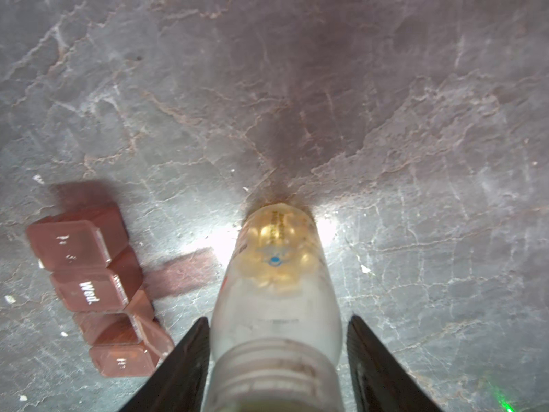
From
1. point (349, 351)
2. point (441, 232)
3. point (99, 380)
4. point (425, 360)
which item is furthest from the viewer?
point (99, 380)

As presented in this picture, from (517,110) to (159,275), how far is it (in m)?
0.227

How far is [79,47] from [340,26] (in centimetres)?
12.6

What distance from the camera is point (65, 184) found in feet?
0.455

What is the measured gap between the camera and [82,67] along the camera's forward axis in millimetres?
115

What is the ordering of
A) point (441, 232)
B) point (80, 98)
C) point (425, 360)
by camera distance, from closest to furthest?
point (80, 98)
point (441, 232)
point (425, 360)

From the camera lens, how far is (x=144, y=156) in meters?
0.131

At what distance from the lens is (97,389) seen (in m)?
0.211

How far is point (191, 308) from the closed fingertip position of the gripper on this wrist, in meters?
0.099

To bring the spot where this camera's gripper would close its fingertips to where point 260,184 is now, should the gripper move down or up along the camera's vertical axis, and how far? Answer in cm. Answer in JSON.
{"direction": "up", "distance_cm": 6.0}

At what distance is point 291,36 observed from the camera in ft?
0.351

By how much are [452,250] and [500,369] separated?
0.123 m

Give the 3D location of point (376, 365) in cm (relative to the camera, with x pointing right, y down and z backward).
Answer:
(3.1, 4.5, -7.0)

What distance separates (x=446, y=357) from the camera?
0.599 ft

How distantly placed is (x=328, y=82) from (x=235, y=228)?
3.65 inches

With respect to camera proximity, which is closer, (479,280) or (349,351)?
(349,351)

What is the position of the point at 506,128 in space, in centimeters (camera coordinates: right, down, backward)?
(12.1, -3.8, -11.9)

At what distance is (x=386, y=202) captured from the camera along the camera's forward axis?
0.136 metres

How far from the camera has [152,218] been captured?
5.70 inches

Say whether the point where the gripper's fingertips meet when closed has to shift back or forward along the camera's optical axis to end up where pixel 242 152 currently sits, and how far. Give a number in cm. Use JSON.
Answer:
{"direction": "forward", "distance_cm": 3.3}

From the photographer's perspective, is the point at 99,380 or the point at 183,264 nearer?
the point at 183,264

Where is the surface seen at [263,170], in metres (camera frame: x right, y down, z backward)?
(-0.006, -0.019, -0.131)

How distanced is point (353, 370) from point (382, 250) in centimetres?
7.8

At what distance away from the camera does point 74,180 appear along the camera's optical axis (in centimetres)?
13.7

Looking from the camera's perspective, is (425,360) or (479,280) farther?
(425,360)

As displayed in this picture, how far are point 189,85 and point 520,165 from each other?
183 millimetres

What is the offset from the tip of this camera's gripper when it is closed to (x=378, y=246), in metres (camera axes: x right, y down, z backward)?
(0.067, -0.024, -0.052)
